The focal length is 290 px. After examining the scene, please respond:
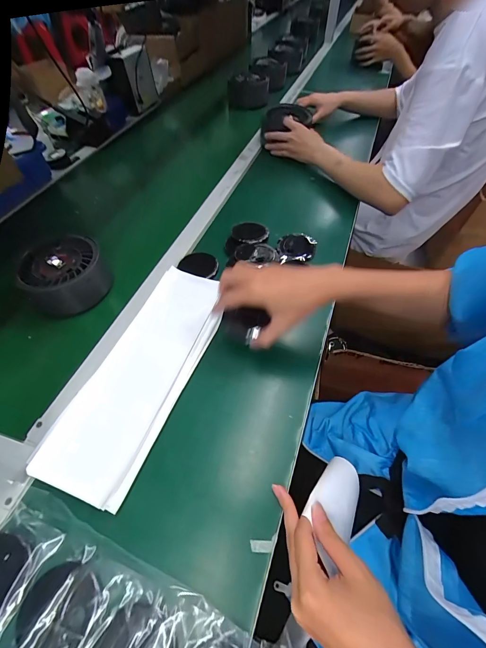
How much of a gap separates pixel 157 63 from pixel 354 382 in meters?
1.26

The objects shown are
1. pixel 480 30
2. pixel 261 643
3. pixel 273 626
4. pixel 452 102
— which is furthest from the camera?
pixel 452 102

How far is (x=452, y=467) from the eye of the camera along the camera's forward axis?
0.30 meters

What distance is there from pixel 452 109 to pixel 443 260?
104.3 centimetres

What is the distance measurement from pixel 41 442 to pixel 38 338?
289 mm

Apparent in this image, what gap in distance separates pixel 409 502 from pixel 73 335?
0.63 metres

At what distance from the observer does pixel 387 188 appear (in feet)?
2.08

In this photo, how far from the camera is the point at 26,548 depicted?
317mm

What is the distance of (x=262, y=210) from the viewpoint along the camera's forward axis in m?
0.85

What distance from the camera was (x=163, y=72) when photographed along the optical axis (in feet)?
3.48

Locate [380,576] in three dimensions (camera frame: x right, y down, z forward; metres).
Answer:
(0.186, 0.342, 0.396)

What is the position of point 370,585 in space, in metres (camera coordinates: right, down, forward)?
(0.118, 0.241, 0.270)

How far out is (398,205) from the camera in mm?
651

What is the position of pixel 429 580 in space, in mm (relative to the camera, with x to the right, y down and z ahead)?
(172, 236, 269)

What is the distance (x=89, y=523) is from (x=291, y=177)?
32.30 inches

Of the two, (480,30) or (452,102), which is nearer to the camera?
(480,30)

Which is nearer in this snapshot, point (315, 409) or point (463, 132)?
point (315, 409)

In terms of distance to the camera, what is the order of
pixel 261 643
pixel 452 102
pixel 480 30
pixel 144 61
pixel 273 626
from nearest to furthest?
1. pixel 261 643
2. pixel 273 626
3. pixel 480 30
4. pixel 452 102
5. pixel 144 61

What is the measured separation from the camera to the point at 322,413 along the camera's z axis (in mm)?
520

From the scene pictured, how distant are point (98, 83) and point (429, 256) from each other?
1.46m

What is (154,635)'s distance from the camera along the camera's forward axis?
27.7 centimetres

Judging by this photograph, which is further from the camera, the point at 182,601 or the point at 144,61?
the point at 144,61

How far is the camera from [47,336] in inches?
23.25
